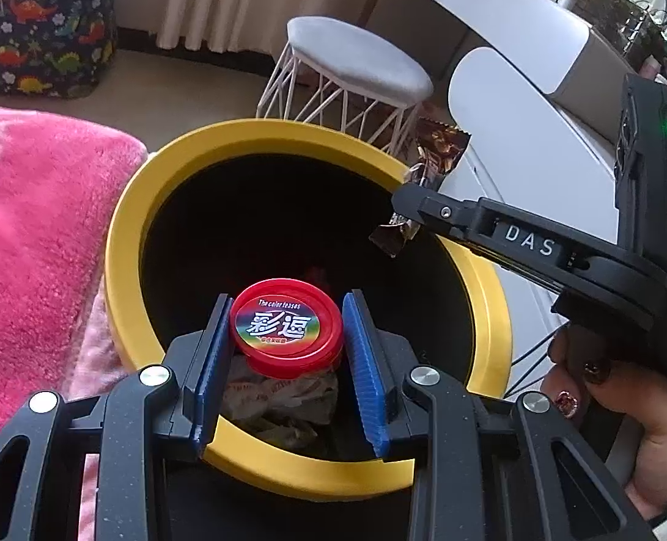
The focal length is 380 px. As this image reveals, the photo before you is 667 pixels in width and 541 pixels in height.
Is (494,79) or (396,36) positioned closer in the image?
(494,79)

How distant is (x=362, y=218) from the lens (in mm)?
341

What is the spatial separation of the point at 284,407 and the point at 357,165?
0.783ft

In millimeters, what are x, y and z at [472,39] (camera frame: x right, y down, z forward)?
(562, -847, 1168)

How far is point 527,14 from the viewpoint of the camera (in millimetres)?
481

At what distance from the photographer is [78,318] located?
0.170 metres

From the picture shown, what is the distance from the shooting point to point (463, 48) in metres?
1.215

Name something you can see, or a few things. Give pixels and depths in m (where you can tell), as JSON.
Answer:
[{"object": "white desk", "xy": [500, 6], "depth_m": 0.541}, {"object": "red-lidded jar", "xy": [286, 326], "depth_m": 0.113}, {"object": "white wire stool", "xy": [347, 73]}, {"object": "dinosaur-print bag", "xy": [41, 30], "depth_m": 0.614}]

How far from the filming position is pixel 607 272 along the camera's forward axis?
3.97 inches

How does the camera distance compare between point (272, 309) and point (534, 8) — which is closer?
point (272, 309)

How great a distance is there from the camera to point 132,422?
0.063 meters

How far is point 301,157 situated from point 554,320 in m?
0.395

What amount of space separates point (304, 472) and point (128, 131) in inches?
41.98

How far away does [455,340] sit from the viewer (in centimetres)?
29.1

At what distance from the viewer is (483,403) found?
0.273 feet

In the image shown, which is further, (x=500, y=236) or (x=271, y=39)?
(x=271, y=39)

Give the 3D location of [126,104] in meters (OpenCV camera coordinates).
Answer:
(-0.636, -0.504, 0.956)

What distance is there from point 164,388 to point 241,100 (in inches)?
51.01
